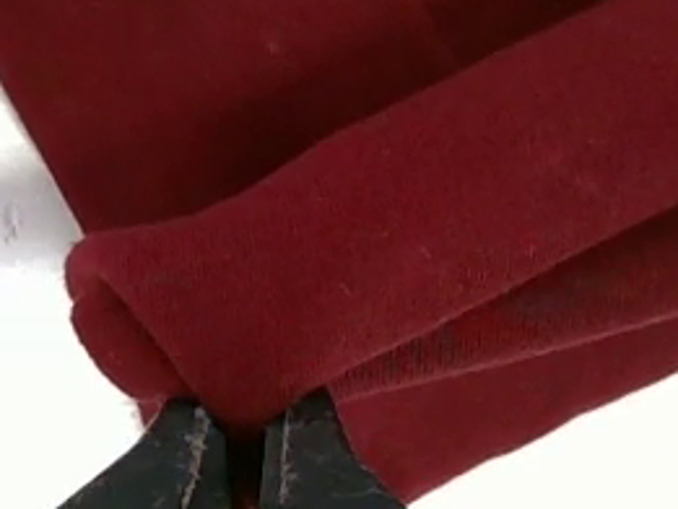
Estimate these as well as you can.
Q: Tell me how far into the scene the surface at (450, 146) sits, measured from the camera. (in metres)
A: About 0.162 m from the camera.
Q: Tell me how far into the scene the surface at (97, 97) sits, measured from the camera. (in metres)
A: About 0.207 m from the camera.
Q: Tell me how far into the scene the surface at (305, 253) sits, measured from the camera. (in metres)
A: About 0.150 m from the camera.
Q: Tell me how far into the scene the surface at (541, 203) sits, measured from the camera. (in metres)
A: About 0.161 m from the camera.
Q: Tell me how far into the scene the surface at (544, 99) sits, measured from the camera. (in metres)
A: About 0.165 m from the camera.
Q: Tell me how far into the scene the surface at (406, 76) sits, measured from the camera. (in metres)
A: About 0.219 m from the camera.
